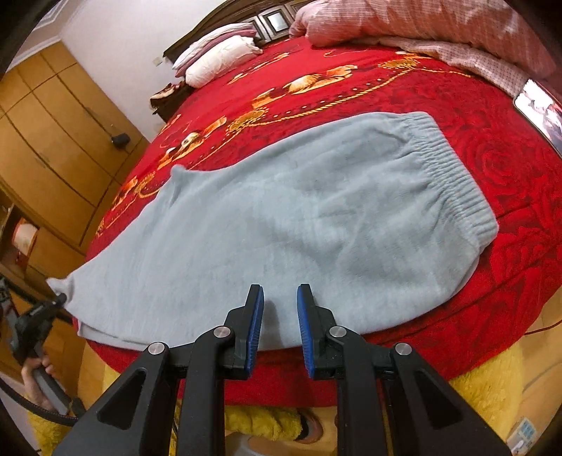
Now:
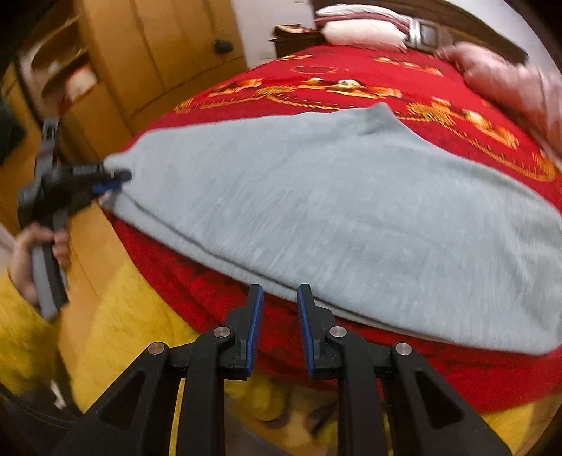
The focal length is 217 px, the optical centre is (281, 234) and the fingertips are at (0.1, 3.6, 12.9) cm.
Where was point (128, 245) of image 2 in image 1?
[101, 354]
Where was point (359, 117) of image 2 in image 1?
[169, 188]
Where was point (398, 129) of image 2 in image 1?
[190, 179]
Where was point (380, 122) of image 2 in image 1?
[176, 185]
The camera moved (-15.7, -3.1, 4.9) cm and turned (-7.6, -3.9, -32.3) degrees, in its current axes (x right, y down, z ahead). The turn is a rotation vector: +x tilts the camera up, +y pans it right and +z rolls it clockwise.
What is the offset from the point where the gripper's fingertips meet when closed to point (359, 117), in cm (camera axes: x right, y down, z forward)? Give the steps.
Same point in image 1: (169, 188)
Lens distortion: too large to triangulate
Depth by eye ~ 20.0 cm
Right of the camera ~ 8.5 cm
Down from the camera ~ -12.8 cm
Offset = (right, down, depth) - fingertips = (8.5, -12.8, 20.0) - (0.1, 3.6, 12.9) = (8.4, -16.4, 7.1) cm
Is that point where the fingertips would close? no
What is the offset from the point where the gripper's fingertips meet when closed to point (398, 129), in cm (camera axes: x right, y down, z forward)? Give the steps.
Same point in image 1: (190, 179)
Lens distortion: too large to triangulate
Depth by eye ~ 18.4 cm
Right of the camera ~ 12.3 cm
Down from the camera ~ -11.2 cm
Offset = (right, down, depth) - fingertips = (12.3, -11.2, 18.4) - (0.1, 3.6, 12.9) = (12.2, -14.8, 5.5) cm
Is that point where the fingertips would close? no
